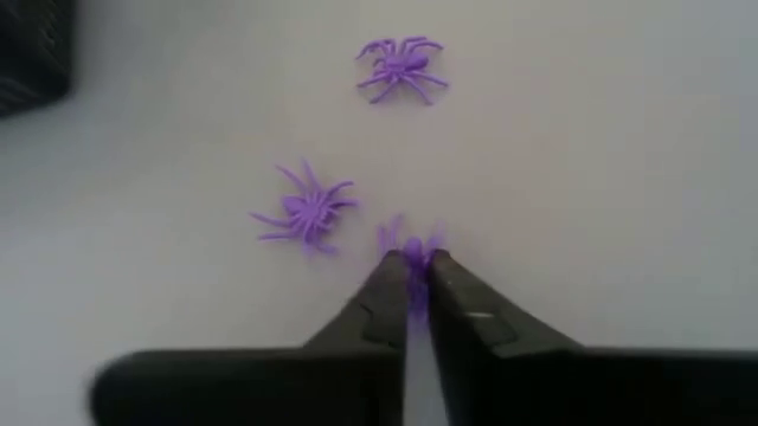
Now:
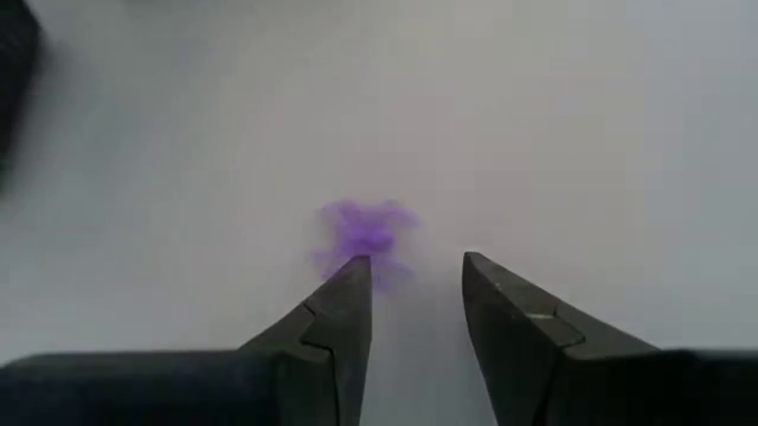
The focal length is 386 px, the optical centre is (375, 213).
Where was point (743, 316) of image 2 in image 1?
out of view
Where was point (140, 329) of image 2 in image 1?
[172, 128]
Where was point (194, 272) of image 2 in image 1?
[214, 73]
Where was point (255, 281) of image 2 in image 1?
[275, 68]
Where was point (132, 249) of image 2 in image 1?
[147, 65]
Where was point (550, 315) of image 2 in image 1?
on the gripper
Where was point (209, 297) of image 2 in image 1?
[233, 90]
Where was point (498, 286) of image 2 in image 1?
on the gripper
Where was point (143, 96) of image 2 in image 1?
out of view
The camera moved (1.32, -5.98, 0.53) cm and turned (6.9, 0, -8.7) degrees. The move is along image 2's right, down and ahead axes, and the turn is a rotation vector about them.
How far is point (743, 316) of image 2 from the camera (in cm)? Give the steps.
In image 1: out of view, so can't triangulate
Depth by eye ≈ 11.6 cm
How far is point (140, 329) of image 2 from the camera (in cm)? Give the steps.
In image 1: (172, 128)
Lens distortion: small
With the camera's turn undone = (172, 128) rotated by (-6.9, 0, 8.7) degrees = (188, 147)
Disparity in y = 147 - 329 = -182 px
Pixels from centre = 147 - 213 = -66 px
Depth = (focal length * move down - pixels from centre * move ahead) / disparity = (386 * (-5.98) - (-66) * 0.53) / (-182) = (-2308.28 - (-34.98)) / (-182) = -2273.3 / (-182) = 12.5 cm
